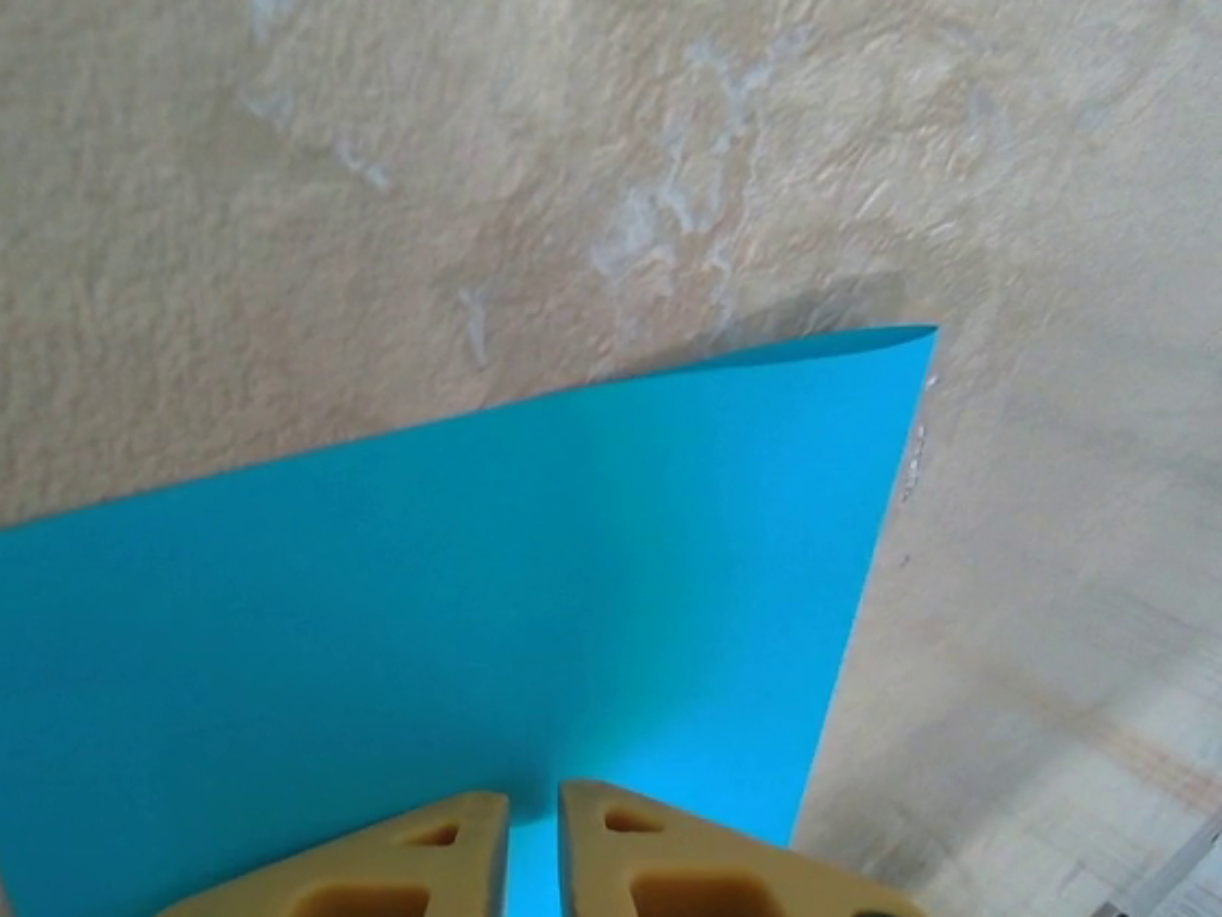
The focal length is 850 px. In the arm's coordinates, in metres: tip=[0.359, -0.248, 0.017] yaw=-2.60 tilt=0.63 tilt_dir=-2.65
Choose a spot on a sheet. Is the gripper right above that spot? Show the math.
Sheet: at (419, 621)
Spot straight below the gripper: (523, 818)
Error right in the image: about -0.011 m
Error up in the image: about 0.031 m
Image right, in the arm's axes = (cos(yaw), sin(yaw)) = (cos(-2.60), sin(-2.60)) = (-0.857, -0.516)
Image up, in the arm's axes = (-sin(yaw), cos(yaw)) = (0.516, -0.857)
Move = error right * image right + error up * image up = -0.011 * (-0.857, -0.516) + 0.031 * (0.516, -0.857) = (0.025, -0.021) m
Target = tip + move = (0.359, -0.248) + (0.025, -0.021) = (0.384, -0.269) m
Length of the move = sqrt(0.025^2 + (-0.021)^2) = 0.033 m
Lined up (within 0.02 m)? 0.033 >= 0.02, so no
